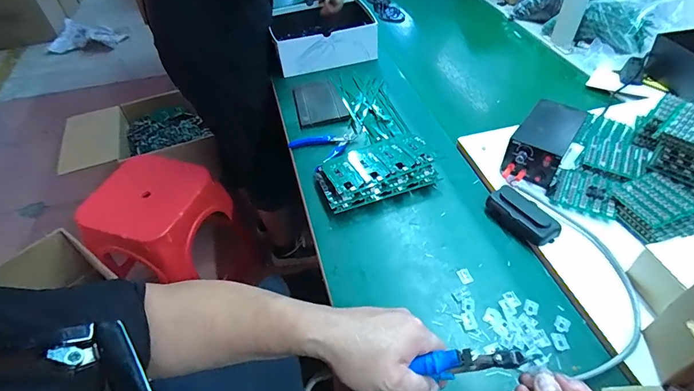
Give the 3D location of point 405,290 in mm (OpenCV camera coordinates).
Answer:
(81, 131, 532)

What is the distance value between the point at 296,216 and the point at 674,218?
106.6 cm

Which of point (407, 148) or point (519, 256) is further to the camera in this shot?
point (407, 148)

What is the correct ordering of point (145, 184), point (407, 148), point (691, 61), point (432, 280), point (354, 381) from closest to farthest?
point (354, 381), point (432, 280), point (407, 148), point (691, 61), point (145, 184)

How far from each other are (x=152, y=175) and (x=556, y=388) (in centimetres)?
105.4

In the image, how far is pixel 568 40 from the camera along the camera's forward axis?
3.143ft

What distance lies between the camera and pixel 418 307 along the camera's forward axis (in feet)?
1.683

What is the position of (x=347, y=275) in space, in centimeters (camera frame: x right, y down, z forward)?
(0.0, 11.4, 55.3)

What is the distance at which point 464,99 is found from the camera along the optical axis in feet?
2.827

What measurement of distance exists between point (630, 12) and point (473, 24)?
0.491 m

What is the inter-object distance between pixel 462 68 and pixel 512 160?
0.397 m

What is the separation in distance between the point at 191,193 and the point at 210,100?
267mm

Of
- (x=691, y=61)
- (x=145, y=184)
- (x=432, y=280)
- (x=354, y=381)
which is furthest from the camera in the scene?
(x=145, y=184)

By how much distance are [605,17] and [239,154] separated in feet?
3.468

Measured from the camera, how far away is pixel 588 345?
461mm

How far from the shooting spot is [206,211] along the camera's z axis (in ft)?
3.627

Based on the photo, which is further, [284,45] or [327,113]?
[284,45]

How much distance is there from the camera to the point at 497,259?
553 mm

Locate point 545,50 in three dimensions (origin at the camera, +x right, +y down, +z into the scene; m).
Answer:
(0.523, -0.383, 1.022)

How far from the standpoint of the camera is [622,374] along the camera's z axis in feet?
1.437

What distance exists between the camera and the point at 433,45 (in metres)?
1.343

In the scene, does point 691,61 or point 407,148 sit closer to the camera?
point 407,148

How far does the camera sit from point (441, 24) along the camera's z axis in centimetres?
135.1
